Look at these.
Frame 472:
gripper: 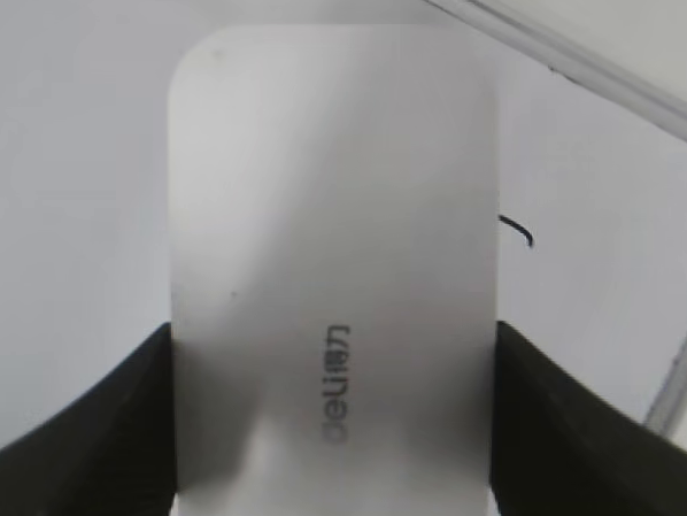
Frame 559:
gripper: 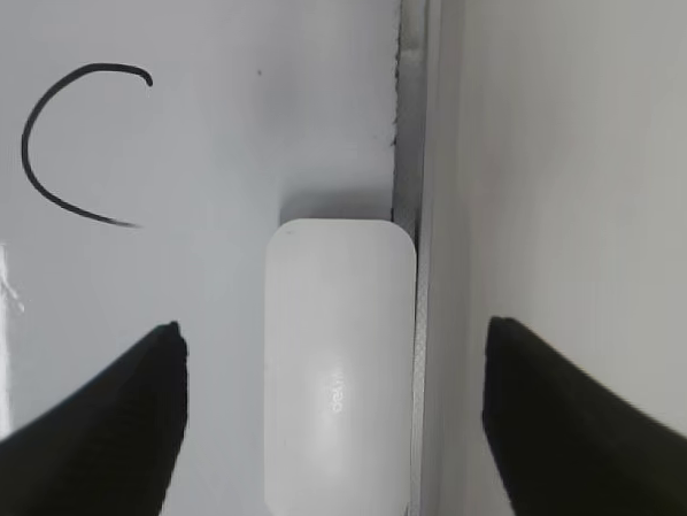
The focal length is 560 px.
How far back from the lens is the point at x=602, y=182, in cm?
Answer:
25.6 centimeters
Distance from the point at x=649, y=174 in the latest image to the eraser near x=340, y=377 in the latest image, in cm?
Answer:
16.5 centimeters
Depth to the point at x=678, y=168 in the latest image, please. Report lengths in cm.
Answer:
25.4 centimeters
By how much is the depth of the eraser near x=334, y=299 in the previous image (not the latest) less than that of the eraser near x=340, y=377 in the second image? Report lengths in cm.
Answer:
14.2 centimeters
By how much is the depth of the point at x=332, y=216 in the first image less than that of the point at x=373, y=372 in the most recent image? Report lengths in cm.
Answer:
14.3 centimeters
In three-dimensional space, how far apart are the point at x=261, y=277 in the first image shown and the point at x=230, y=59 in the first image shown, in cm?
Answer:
3.9 centimeters
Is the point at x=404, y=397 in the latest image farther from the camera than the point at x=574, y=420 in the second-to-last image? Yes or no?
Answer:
Yes
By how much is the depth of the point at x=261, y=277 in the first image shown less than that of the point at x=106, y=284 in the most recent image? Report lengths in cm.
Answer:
16.2 centimeters
